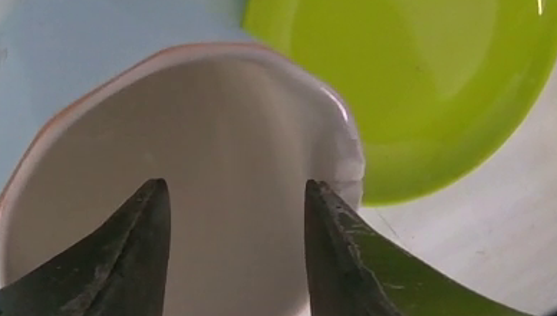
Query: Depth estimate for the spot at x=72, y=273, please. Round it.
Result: roughly 9cm
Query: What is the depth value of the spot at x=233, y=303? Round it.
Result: roughly 15cm
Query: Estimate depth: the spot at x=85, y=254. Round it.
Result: roughly 10cm
